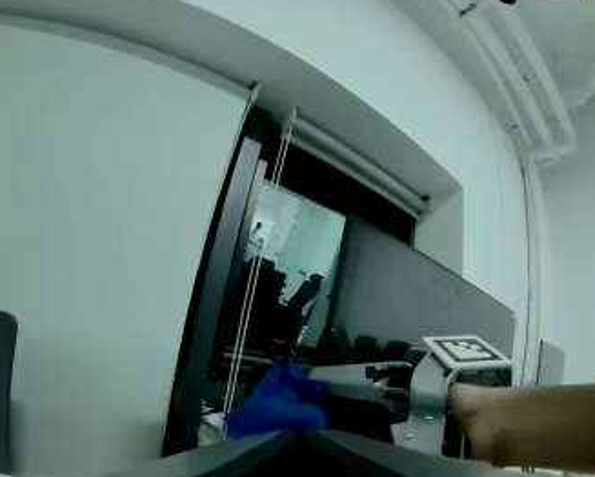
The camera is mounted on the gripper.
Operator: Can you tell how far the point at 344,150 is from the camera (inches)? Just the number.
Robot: 38.5
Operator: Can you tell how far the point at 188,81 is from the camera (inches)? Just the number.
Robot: 27.9
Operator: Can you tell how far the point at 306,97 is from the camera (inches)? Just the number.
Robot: 33.2
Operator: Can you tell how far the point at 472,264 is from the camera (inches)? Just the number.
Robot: 39.2
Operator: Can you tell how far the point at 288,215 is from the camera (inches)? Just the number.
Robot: 37.0
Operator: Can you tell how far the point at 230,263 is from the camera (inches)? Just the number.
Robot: 28.9
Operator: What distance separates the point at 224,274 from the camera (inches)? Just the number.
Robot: 28.2
